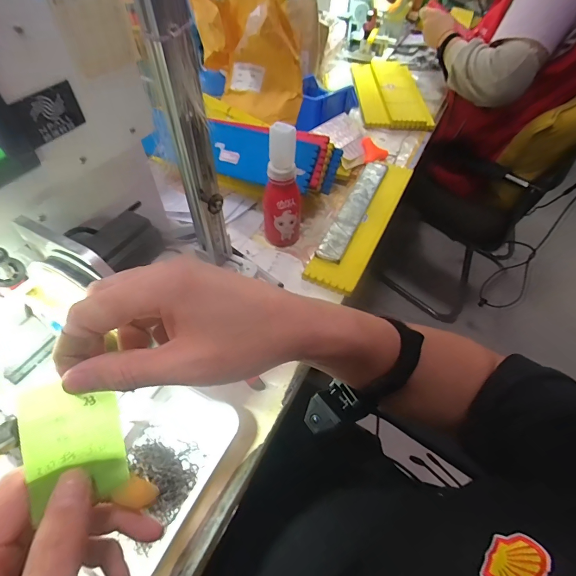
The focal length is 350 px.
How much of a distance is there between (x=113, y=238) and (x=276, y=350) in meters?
0.300

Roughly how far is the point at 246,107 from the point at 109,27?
34.0 centimetres

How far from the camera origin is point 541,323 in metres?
1.118

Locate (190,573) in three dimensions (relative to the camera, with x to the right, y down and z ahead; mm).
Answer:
(-88, 258, 320)

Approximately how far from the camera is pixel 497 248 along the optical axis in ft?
3.046

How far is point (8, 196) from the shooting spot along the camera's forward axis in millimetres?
304

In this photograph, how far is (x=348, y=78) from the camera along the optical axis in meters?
0.816

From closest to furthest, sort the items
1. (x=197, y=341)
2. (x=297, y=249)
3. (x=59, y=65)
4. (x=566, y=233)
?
(x=197, y=341) → (x=59, y=65) → (x=297, y=249) → (x=566, y=233)

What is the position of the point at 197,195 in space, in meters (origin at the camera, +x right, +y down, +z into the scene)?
(-0.103, -0.106, 0.405)

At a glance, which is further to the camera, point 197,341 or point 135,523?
point 135,523

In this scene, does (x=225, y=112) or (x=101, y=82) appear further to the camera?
(x=225, y=112)

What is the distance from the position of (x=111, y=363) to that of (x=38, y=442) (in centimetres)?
5.7

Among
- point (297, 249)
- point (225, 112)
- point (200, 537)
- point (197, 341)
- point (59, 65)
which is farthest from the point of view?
point (225, 112)

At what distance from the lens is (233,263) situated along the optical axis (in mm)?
505

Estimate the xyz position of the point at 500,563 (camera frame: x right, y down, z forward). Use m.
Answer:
(0.125, 0.162, 0.208)

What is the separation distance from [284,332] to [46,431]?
0.141m

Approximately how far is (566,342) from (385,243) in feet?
2.098

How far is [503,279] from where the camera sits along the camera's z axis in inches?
39.64

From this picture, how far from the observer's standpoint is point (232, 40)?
2.164 ft

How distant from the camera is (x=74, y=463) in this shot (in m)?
0.200

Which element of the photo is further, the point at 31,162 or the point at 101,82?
the point at 101,82

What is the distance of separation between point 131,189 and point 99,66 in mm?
156

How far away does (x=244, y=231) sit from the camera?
1.890 feet
